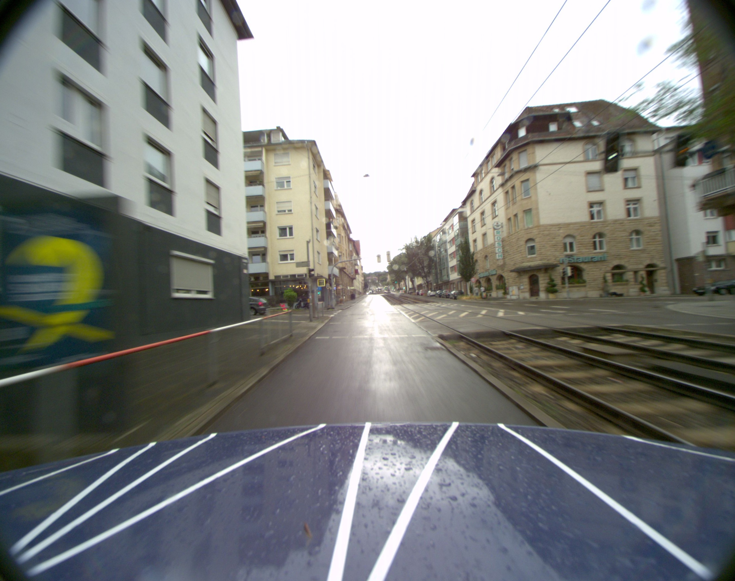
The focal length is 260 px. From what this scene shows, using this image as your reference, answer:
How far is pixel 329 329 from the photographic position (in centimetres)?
1159

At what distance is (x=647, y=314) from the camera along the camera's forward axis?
9.29 metres

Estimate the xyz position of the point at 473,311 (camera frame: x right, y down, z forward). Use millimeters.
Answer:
(5161, 900, 12697)

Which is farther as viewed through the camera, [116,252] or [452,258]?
[452,258]

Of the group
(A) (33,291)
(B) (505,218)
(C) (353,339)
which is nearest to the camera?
(A) (33,291)

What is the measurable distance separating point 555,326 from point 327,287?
2657cm

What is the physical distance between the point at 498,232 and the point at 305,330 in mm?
30209

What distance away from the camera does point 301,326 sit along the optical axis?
12.3 meters

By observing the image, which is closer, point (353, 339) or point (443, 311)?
point (353, 339)

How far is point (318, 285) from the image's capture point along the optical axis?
93.2 ft

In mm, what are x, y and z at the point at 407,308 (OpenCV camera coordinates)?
(2591, 1033, 17488)

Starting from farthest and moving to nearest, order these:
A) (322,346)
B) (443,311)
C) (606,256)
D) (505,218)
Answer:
(505,218) → (606,256) → (443,311) → (322,346)

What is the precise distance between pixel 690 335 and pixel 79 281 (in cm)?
1093

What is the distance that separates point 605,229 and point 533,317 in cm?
2696

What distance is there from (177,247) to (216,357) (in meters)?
4.50

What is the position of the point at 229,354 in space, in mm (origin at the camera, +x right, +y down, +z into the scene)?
(-3659, 1607, 6772)

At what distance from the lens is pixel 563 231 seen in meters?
27.3

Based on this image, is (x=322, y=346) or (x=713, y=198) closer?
(x=322, y=346)

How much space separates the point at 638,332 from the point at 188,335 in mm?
13663

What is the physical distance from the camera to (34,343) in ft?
8.67

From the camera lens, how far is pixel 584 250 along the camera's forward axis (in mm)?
27059

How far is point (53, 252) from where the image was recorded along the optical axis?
2692 millimetres

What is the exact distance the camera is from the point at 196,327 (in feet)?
30.4
